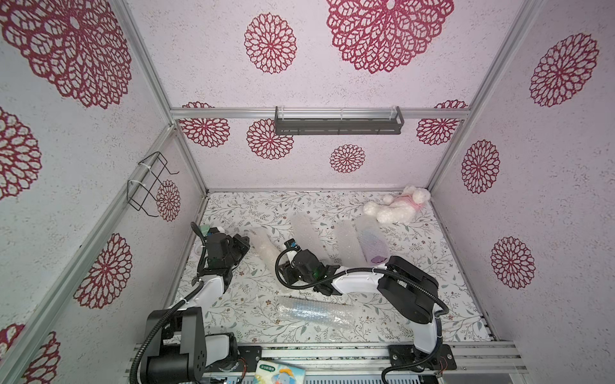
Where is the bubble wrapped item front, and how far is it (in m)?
(342, 315), 0.803 m
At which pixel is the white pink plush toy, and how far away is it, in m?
(397, 210), 1.010 m
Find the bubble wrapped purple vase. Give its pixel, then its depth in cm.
(373, 242), 93.0 cm
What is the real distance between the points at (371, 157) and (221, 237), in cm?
78.9
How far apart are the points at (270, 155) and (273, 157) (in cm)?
2.0
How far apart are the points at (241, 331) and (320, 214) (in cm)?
58.7
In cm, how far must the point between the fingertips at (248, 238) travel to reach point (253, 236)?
9.4
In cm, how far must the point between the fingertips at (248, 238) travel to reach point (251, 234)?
10.0
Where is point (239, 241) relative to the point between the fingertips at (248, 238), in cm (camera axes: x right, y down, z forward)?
-0.1, -0.1, -11.2
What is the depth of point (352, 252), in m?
0.914
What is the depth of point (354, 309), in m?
0.857
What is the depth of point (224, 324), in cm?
82.9
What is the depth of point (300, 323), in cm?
82.7
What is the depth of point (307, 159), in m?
1.145
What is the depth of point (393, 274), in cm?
54.9
